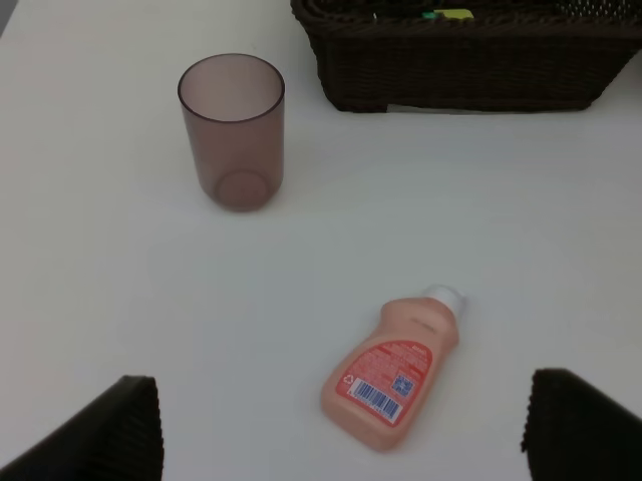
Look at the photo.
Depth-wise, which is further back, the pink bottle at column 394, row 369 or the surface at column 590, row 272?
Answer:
the surface at column 590, row 272
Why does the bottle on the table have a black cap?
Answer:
The bottle's cap is actually white, not black.
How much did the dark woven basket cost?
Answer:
I can't tell what the basket cost from this photo.
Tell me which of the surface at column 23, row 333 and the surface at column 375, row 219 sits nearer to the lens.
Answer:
the surface at column 23, row 333
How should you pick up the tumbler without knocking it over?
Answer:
Close the gripper gently around its sides and lift it straight up.
